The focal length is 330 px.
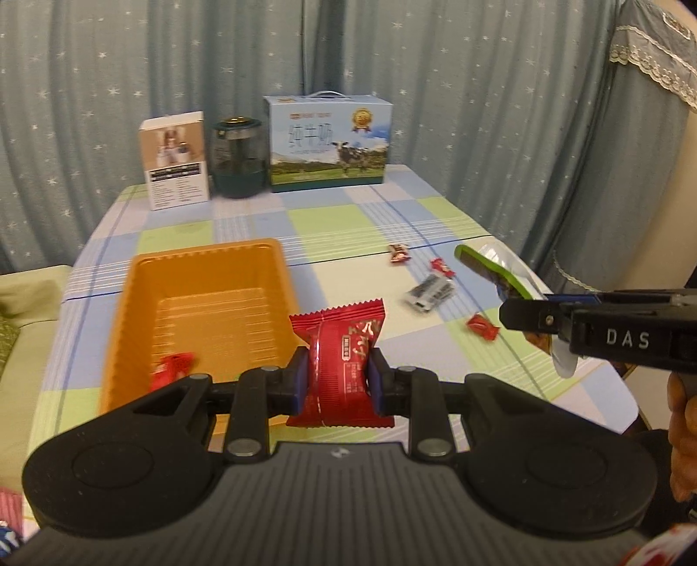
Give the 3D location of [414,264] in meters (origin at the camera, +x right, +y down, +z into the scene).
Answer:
(0.122, -0.019, 0.532)

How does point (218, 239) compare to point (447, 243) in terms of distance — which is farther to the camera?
point (447, 243)

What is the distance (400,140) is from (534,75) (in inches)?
24.99

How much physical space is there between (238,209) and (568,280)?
4.522 ft

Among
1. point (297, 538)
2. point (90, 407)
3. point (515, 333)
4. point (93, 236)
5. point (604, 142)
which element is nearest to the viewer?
point (297, 538)

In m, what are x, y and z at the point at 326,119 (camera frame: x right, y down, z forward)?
(-0.030, -0.333, 0.637)

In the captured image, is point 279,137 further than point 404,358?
Yes

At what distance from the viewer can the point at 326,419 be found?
0.14 metres

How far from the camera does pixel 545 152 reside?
1041mm

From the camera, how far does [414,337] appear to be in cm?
41.0

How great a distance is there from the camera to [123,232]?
54.4cm

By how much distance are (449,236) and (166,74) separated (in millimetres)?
784

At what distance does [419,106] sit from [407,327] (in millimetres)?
760

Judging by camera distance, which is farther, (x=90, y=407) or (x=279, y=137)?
(x=279, y=137)

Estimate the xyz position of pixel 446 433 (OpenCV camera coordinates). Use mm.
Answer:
(24, 35, 64)

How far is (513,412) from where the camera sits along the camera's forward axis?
2.96 inches

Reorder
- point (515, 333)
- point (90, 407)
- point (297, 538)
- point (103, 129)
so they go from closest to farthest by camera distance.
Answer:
point (297, 538) → point (90, 407) → point (515, 333) → point (103, 129)

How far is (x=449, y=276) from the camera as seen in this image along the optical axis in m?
0.51

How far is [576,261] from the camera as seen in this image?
1163 mm

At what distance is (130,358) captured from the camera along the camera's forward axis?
0.29m

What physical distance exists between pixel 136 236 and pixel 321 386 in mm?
567

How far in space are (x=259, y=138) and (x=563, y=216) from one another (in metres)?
1.41

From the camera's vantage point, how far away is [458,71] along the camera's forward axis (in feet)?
2.67
